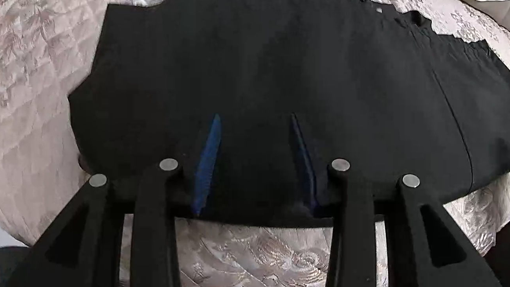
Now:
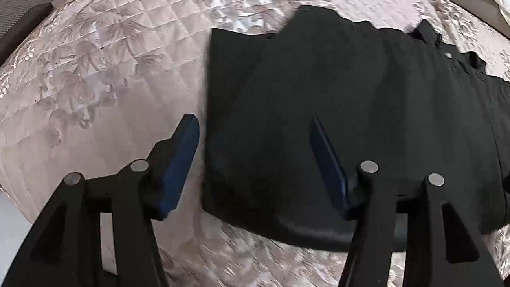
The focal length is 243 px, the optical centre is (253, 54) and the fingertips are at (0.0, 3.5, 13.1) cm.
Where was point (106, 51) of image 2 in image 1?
[25, 39]
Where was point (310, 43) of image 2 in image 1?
[205, 8]
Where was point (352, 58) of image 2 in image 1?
[253, 20]
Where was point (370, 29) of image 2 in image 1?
out of view
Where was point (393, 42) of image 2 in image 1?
out of view
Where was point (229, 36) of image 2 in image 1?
[121, 9]
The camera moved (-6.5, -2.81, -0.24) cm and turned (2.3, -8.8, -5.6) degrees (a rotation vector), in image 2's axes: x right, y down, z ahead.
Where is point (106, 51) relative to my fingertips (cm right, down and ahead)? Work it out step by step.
In image 1: (25, 39)
Lens distortion: too large to triangulate
Estimated depth ≈ 20.8 cm
Right of the camera ≈ -14.5 cm
Down from the camera ≈ -0.3 cm
From the fingertips = (right, down, depth) - fingertips = (-14.5, -0.3, 20.8) - (0.0, 3.5, 13.1) = (-14.5, -3.8, 7.7) cm
Between the fingers? no
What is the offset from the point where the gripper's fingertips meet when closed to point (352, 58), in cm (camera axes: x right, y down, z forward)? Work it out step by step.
In image 1: (253, 20)
Lens distortion: too large to triangulate
Estimated depth ≈ 21.2 cm
Right of the camera ≈ 9.1 cm
Down from the camera ≈ 0.4 cm
From the fingertips = (right, down, depth) - fingertips = (9.1, 0.4, 21.2) - (0.0, 3.5, 13.1) = (9.1, -3.1, 8.1) cm
Between the fingers? no
